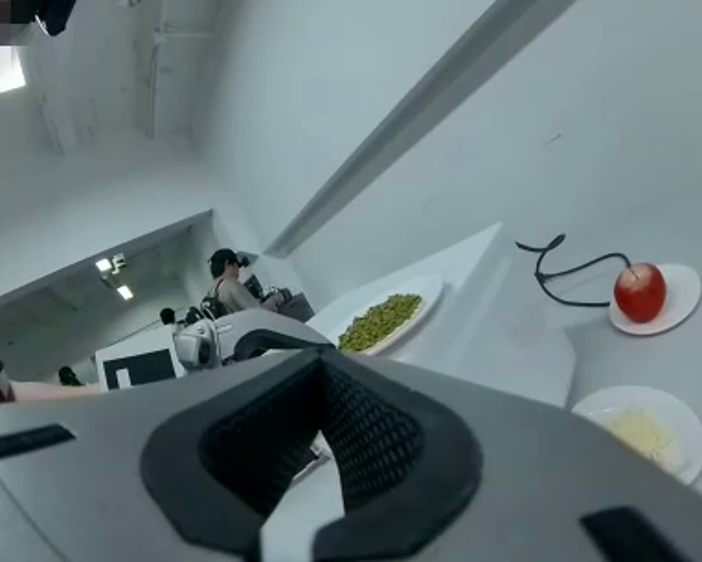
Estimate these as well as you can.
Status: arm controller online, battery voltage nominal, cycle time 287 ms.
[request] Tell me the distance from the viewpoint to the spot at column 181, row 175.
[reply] 236 cm
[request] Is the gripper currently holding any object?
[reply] No, the gripper does not appear to be holding anything.
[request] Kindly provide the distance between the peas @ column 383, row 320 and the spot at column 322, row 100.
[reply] 141 cm
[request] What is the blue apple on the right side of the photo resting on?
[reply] The apple is red rather than blue, and it is resting on a white plate.
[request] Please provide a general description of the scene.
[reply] The photo presents a tilted view of a white-walled room, with dark gripper fingers in the foreground. Beyond them are white dishes holding green food, a red apple and a pale yellow food, along with a dark cable. A person wearing a dark cap is visible in the background.
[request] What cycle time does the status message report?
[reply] The status message reports a cycle time of 287 ms.
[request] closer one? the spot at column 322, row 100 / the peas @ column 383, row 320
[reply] the peas @ column 383, row 320
